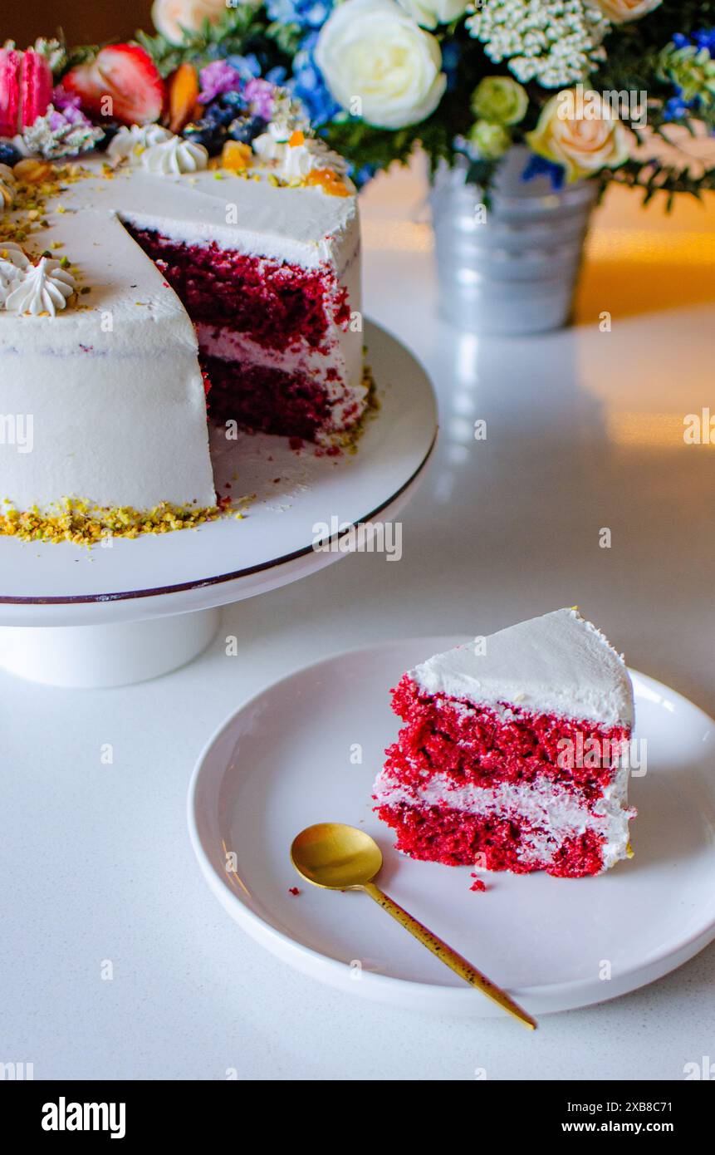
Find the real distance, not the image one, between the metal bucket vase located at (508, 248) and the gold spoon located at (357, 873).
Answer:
~19.3 in
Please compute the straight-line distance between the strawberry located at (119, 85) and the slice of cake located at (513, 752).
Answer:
Roughly 16.5 in.
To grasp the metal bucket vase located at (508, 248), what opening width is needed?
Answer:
My estimate is 4.4 in.
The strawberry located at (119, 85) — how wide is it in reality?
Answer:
It's about 1.5 in across.
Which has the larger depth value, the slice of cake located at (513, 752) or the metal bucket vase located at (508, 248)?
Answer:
The metal bucket vase is more distant.
